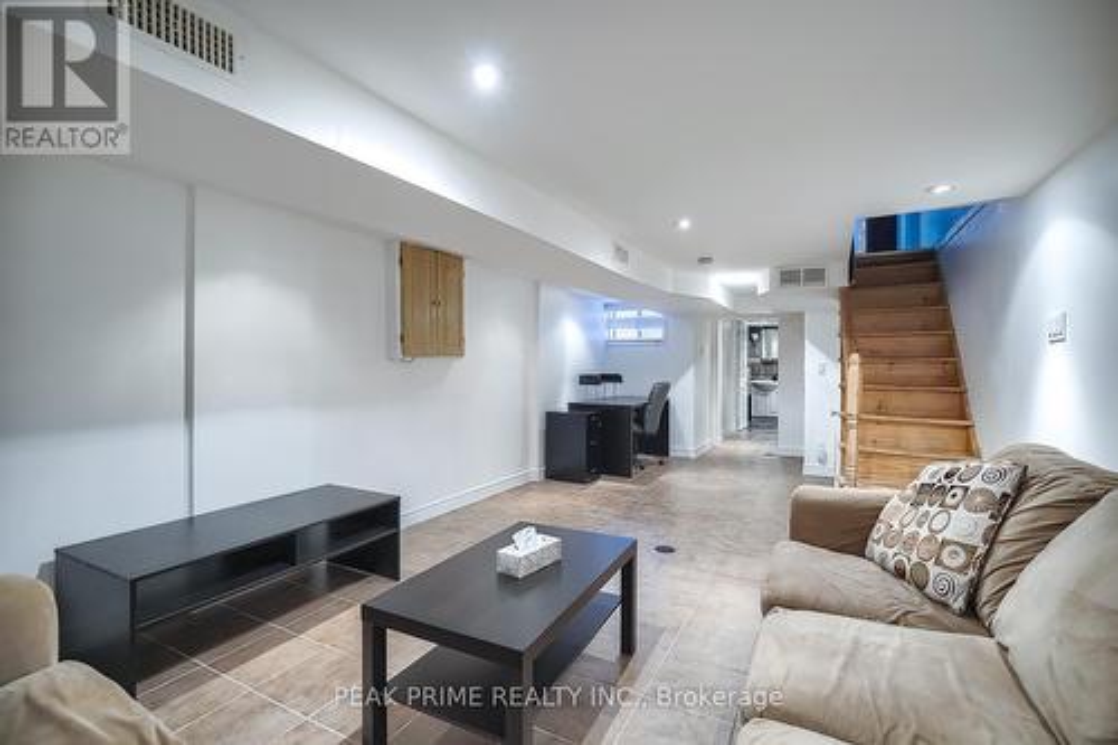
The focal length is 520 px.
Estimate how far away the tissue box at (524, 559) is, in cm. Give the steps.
Opposite edges: (495, 568), (561, 547)
True span ≈ 26.6 cm
Span in the image = √((561 − 495)² + (568 − 547)²) = 69 px
Depth = focal length × true span / span in the image = 520 × 26.6 / 69 = 200.5 cm
